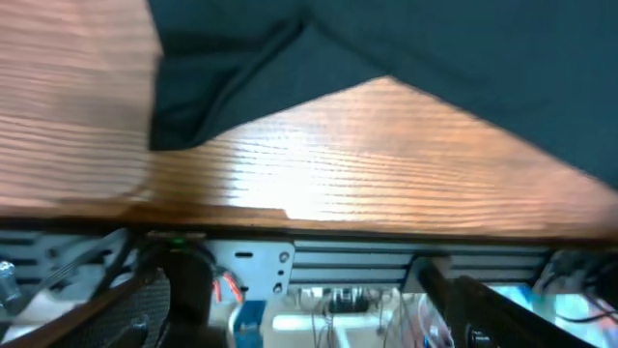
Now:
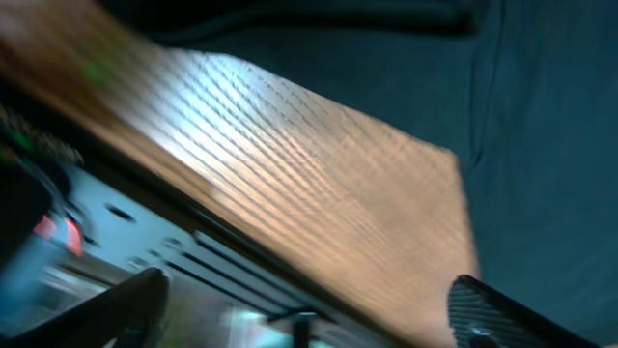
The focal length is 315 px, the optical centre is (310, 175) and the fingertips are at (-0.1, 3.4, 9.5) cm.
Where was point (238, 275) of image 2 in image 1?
[344, 260]
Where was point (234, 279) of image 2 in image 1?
[346, 265]
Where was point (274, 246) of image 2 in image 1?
[353, 225]
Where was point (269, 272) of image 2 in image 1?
[366, 242]
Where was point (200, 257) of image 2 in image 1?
[308, 260]
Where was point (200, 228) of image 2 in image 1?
[296, 238]
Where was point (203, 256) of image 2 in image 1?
[309, 258]
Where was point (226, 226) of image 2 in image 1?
[311, 231]
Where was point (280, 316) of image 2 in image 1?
[404, 279]
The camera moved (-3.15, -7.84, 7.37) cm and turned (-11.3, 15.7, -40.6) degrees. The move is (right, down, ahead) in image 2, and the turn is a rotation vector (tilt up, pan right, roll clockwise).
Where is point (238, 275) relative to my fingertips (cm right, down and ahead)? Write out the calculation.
Same point in image 1: (344, 260)
Lens distortion: small
With the camera's turn undone = (344, 260) rotated by (11.3, -15.7, 40.6) degrees = (222, 174)
Shift in y = 174 - 275 = -101 px
Pixels from centre = 174 - 175 = -1 px
Depth = (focal length * move down - pixels from centre * move ahead) / shift = (315 * (-7.84) - (-1) * 7.37) / (-101) = (-2469.6 - (-7.37)) / (-101) = -2462.23 / (-101) = 24.4 cm
Right of the camera ≈ -5.7 cm
Down from the camera ≈ 7.9 cm
Offset = (right, down, depth) - fingertips = (-5.7, 7.9, 24.4) - (-0.1, 3.4, 9.5) = (-5.6, 4.5, 14.9) cm
If I closed now, would that point be between the fingertips? no
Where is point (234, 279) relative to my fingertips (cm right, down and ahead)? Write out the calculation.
Same point in image 1: (346, 265)
Lens distortion: small
With the camera's turn undone = (346, 265) rotated by (11.3, -15.7, 40.6) degrees = (220, 179)
Shift in y = 179 - 279 = -100 px
Pixels from centre = 179 - 175 = 4 px
Depth = (focal length * move down - pixels from centre * move ahead) / shift = (315 * (-7.84) - 4 * 7.37) / (-100) = (-2469.6 - 29.48) / (-100) = -2499.08 / (-100) = 25.0 cm
Right of the camera ≈ -6.1 cm
Down from the camera ≈ 8.4 cm
Offset = (right, down, depth) - fingertips = (-6.1, 8.4, 25.0) - (-0.1, 3.4, 9.5) = (-6.0, 5.0, 15.5) cm
If I closed now, would that point be between the fingertips? no
